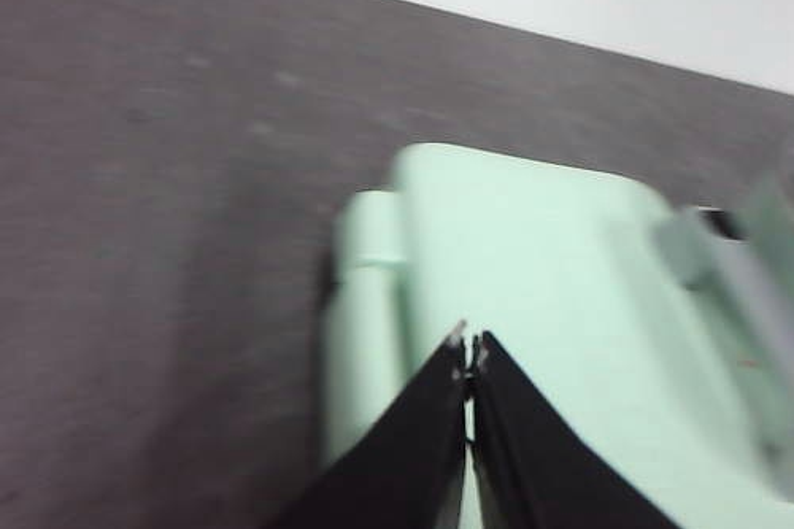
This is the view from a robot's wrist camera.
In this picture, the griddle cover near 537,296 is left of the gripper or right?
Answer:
right
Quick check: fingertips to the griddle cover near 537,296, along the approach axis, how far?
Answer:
about 17.4 centimeters
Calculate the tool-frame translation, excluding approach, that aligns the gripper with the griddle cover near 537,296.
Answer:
right 2.9 centimeters, down 8.6 centimeters
